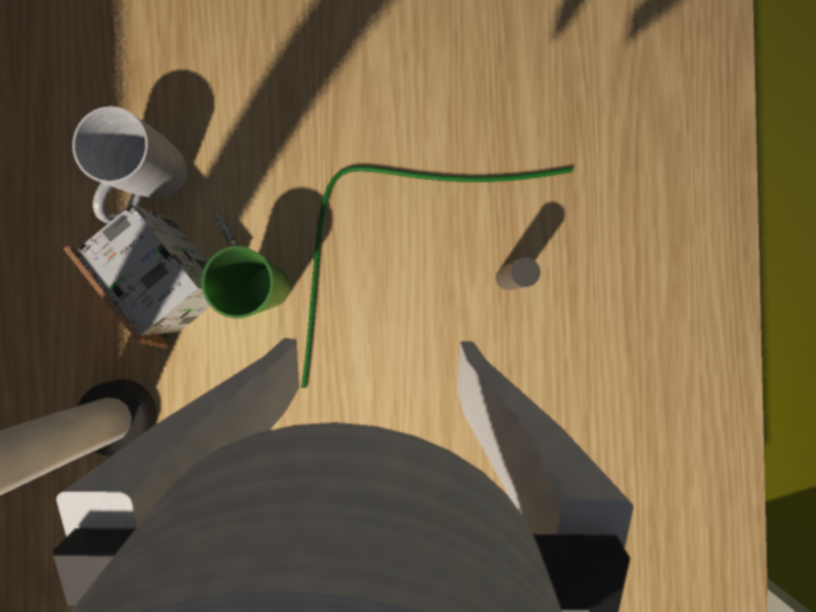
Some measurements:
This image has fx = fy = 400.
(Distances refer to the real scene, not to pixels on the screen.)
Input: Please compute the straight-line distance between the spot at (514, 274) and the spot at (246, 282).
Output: About 0.314 meters.
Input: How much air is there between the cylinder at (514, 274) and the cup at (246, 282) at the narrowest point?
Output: About 0.242 meters.
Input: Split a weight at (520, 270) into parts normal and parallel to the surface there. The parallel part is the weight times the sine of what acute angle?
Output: About 1°.
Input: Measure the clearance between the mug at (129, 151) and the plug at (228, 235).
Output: About 0.055 meters.
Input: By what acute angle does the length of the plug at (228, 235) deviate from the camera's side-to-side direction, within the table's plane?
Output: About 62°.
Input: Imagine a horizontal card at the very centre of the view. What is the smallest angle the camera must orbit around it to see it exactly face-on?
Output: About 2°.
